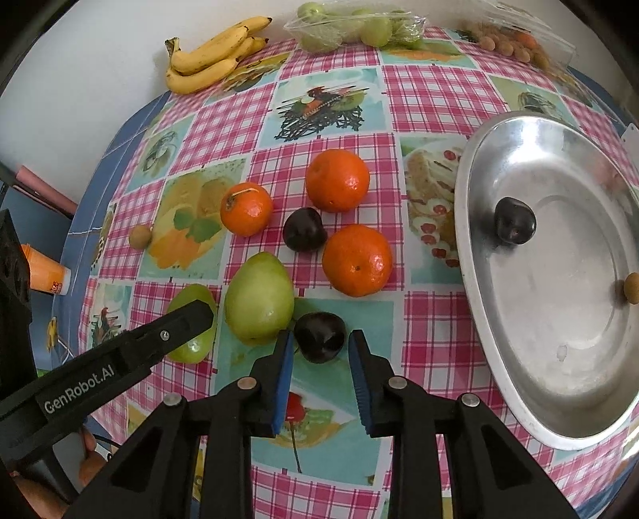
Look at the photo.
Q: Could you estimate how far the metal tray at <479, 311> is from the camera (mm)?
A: Measured from the camera, the metal tray at <479, 311> is 88mm away.
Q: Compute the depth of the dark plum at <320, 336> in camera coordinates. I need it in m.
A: The distance from the camera to the dark plum at <320, 336> is 0.118m.
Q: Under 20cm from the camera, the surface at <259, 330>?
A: Yes.
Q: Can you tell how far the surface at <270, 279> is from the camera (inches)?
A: The surface at <270, 279> sits 4.8in from the camera.
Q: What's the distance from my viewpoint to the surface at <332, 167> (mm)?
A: The surface at <332, 167> sits 127mm from the camera.
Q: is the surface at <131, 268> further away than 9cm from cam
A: Yes.
